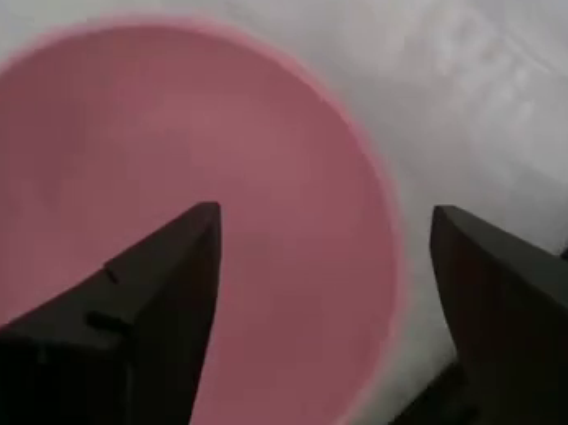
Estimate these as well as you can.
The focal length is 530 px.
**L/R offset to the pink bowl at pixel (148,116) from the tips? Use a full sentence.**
The horizontal offset in the image from the tool tip to the pink bowl at pixel (148,116) is 0.062 metres to the left.

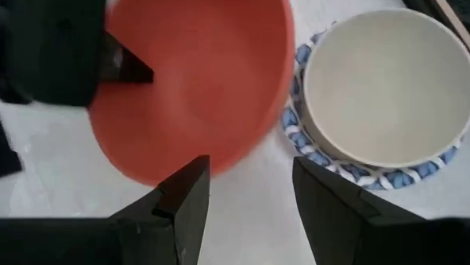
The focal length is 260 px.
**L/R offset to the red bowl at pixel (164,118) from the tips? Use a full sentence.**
The horizontal offset in the image from the tool tip to the red bowl at pixel (164,118) is 0.064 metres to the left.

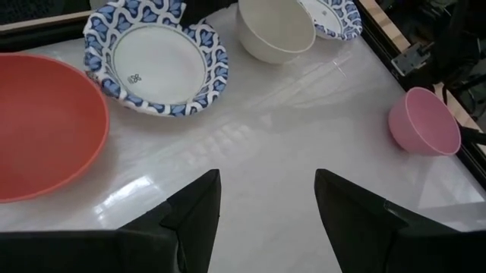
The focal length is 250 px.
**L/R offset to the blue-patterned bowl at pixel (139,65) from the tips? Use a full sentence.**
The horizontal offset in the image from the tool tip to the blue-patterned bowl at pixel (139,65) is 0.162 metres to the left.

